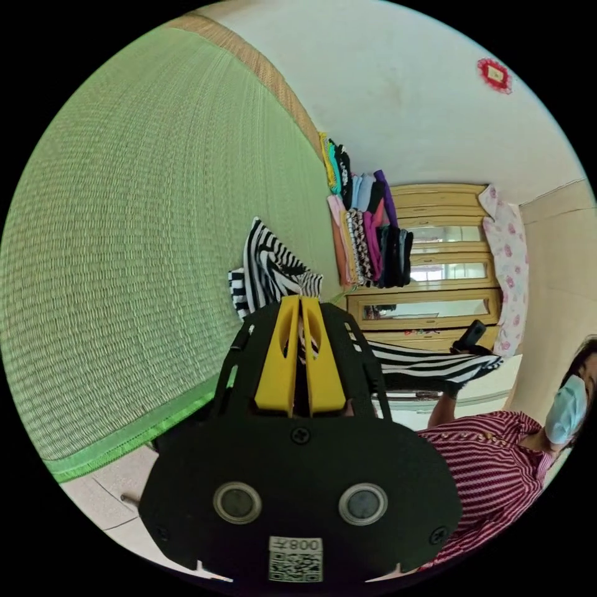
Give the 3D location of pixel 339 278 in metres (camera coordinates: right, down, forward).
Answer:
(0.179, -0.122, 0.825)

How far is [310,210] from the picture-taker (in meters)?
0.519

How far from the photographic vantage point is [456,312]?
1317 millimetres

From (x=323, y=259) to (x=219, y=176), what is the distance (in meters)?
0.463

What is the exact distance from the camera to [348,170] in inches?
32.18

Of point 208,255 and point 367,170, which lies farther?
point 367,170

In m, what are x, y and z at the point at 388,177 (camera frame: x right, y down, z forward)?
(0.786, -1.153, 1.226)

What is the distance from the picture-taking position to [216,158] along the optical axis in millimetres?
182

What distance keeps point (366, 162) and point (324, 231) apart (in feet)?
3.167

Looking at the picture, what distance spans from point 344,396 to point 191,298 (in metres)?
0.179

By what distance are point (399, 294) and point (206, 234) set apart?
1757 millimetres

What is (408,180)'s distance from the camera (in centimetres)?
122.3

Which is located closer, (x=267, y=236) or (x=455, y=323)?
(x=267, y=236)

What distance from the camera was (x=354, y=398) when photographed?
62mm

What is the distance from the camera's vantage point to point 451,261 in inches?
50.20

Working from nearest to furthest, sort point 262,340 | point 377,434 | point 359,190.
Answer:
point 377,434
point 262,340
point 359,190

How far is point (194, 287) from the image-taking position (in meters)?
0.173

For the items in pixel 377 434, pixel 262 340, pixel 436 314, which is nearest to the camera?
pixel 377 434

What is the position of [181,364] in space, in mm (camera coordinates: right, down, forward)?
(-125, 62, 148)

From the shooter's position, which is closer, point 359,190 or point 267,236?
point 267,236

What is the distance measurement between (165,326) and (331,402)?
16.2 cm

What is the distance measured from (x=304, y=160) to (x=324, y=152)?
41.7 cm

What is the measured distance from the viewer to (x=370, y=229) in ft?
2.343
